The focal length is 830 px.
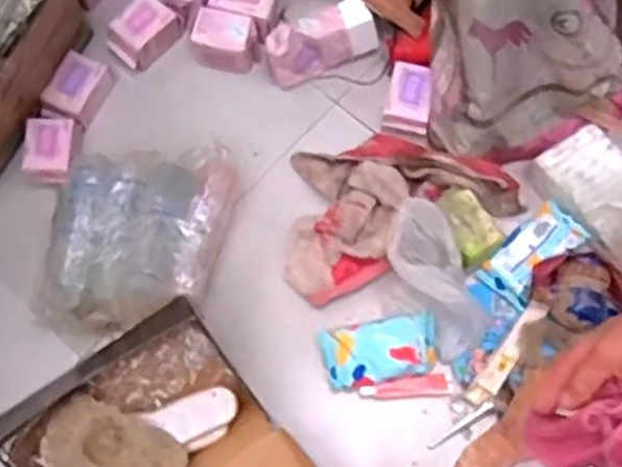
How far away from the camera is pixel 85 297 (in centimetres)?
119.2

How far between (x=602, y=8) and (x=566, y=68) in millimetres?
158

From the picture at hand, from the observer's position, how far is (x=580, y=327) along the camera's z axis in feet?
4.02

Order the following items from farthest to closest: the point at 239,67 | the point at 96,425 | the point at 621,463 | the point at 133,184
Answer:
the point at 239,67, the point at 133,184, the point at 96,425, the point at 621,463

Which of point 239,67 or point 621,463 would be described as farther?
point 239,67

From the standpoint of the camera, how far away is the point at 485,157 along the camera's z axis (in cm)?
126.5

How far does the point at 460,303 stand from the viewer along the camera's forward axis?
1170 mm

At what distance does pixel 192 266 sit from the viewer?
119.3cm

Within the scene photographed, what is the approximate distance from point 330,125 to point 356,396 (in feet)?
1.48

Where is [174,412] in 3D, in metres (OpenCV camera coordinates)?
(-0.191, 0.251, 1.160)

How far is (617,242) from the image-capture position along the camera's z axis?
1.23m

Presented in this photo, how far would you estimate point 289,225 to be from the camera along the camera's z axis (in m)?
1.33

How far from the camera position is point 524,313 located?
4.070 ft

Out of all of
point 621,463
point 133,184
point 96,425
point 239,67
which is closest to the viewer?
point 621,463

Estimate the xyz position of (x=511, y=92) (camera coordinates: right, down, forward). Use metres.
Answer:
(0.312, -0.220, 1.282)

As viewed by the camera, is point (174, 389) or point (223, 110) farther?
point (223, 110)

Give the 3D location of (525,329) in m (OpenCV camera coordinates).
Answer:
(0.324, 0.145, 1.240)

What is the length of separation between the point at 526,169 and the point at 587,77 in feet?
0.55

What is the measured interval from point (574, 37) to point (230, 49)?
0.54m

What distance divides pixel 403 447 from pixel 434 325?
0.610 ft

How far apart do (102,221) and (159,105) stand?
230 mm

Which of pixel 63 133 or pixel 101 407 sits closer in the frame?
pixel 101 407

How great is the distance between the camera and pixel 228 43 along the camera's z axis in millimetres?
1358
